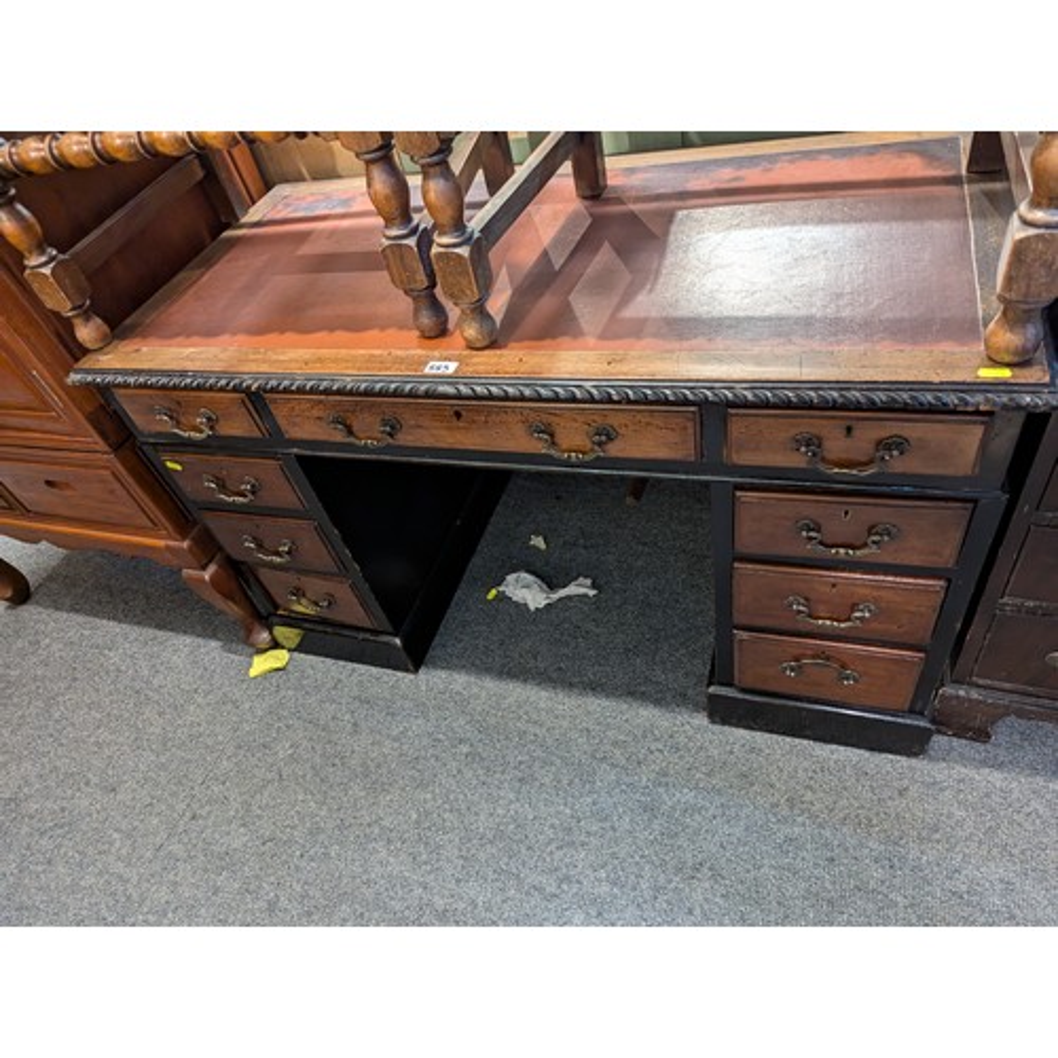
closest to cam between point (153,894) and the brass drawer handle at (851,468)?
brass drawer handle at (851,468)

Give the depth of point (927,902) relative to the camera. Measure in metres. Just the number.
1.6

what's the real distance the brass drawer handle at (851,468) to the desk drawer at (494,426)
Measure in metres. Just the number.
0.5

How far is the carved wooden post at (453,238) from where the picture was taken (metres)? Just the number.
1.3

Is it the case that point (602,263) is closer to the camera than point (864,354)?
nope

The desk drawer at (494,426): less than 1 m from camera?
nope

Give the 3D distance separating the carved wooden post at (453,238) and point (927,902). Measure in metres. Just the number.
1.1

